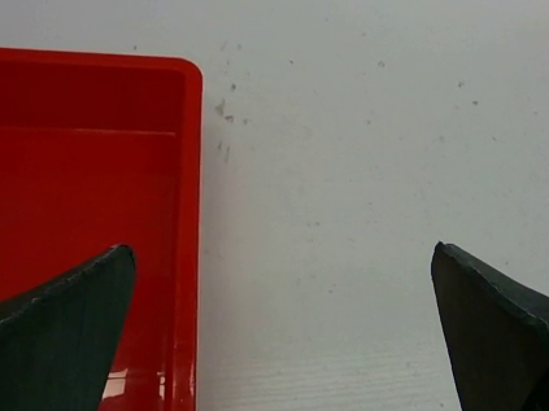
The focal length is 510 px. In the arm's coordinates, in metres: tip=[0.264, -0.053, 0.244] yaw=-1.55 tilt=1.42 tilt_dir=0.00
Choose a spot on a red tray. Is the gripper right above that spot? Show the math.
Red tray: at (40, 158)
Where the gripper would land: (244, 390)
Gap right in the image ≈ -0.175 m
Gap up in the image ≈ 0.166 m
Image right, in the arm's axes = (cos(yaw), sin(yaw)) = (cos(-1.55), sin(-1.55)) = (0.021, -1.000)
Image up, in the arm's axes = (-sin(yaw), cos(yaw)) = (1.000, 0.021)
Move = gap right × image right + gap up × image up = -0.175 × (0.021, -1.000) + 0.166 × (1.000, 0.021) = (0.162, 0.178) m
New position = tip + move = (0.264, -0.053) + (0.162, 0.178) = (0.426, 0.125) m
Length of the move = √(0.162² + 0.178²) = 0.241 m
Lined up (within 0.02 m)? 0.241 ≥ 0.02, so no
